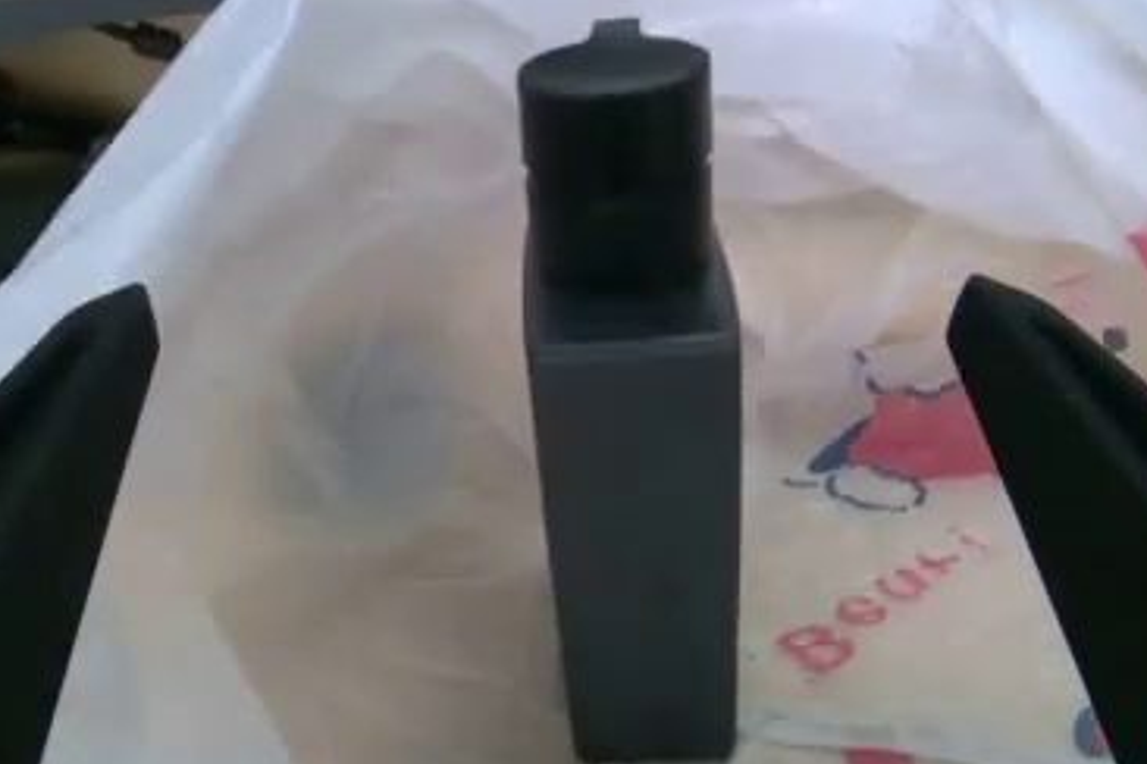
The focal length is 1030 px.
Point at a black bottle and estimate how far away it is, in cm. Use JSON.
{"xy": [631, 311], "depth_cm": 16.7}
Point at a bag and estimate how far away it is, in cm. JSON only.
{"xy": [1042, 104], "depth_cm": 25.2}
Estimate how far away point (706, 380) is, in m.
0.162
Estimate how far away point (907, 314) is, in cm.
29.6
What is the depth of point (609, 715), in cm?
20.1
